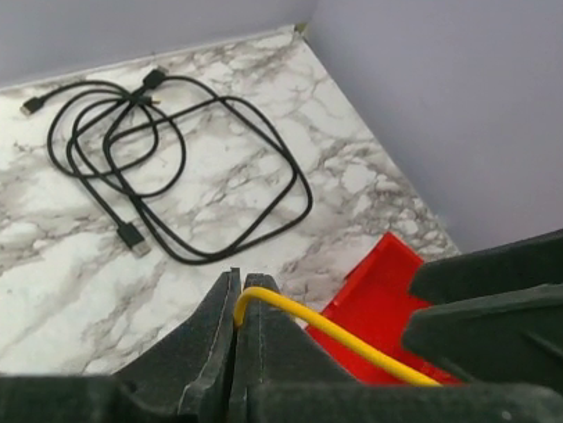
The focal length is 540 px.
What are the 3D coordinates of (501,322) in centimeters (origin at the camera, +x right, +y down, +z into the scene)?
(6.9, 3.5, 17.0)

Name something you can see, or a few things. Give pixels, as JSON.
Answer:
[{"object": "thin yellow cable", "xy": [309, 321]}]

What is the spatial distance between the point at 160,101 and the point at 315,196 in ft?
0.788

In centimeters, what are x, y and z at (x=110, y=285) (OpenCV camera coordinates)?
(-18.3, 7.8, 57.4)

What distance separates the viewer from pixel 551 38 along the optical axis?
597 mm

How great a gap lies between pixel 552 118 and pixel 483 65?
10.8 cm

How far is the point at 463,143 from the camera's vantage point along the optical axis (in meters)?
0.730

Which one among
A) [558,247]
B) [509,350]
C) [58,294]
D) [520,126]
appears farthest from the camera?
[520,126]

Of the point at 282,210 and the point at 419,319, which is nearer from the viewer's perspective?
the point at 419,319

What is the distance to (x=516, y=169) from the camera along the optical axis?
2.227 feet

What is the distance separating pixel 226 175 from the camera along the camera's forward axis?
690 mm

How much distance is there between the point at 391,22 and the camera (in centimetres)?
76.6

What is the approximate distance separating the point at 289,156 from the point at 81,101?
275mm

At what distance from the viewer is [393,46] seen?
0.776 meters

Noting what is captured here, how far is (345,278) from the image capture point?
662 millimetres

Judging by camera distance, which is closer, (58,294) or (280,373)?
(280,373)

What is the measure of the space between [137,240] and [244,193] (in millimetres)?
151

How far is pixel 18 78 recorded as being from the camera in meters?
0.666
